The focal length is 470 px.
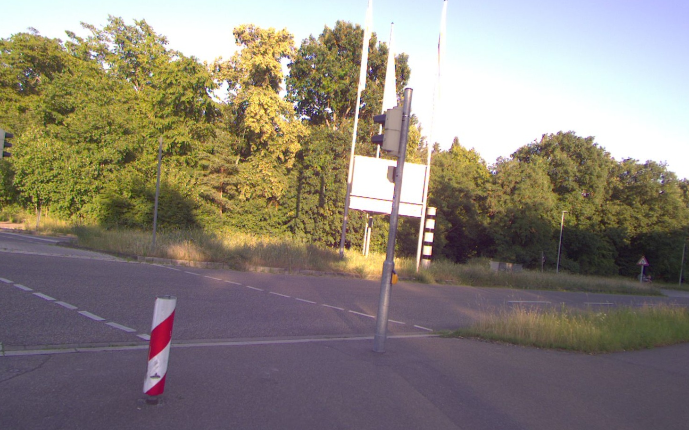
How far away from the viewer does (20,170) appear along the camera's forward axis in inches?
1224

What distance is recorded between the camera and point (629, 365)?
739cm

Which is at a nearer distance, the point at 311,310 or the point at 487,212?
the point at 311,310

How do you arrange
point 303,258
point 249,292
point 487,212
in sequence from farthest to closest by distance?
point 487,212, point 303,258, point 249,292

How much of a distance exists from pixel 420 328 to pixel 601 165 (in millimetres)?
73974

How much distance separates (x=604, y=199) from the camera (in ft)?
257

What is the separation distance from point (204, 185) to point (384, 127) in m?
34.9

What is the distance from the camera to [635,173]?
7834 cm

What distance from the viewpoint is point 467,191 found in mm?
62961

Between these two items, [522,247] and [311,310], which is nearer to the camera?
[311,310]

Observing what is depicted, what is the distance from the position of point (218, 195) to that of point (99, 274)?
29.6 meters

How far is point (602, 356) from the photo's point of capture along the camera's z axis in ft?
25.9

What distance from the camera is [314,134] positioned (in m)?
41.5

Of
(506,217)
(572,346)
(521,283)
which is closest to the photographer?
(572,346)

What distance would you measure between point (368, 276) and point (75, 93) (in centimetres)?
3097

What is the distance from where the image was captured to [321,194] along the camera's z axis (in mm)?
40563

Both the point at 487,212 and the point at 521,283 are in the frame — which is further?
the point at 487,212

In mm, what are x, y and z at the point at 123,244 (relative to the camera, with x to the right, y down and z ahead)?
(-6922, 896, 14355)

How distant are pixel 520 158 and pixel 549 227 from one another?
18.7 meters

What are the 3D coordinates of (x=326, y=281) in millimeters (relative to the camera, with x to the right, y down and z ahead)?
(-578, 1988, 14334)

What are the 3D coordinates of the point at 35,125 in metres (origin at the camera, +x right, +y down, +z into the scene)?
(-23.37, -6.54, 34.78)

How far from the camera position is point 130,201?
33872 mm

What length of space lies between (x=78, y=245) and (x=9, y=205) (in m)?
28.5
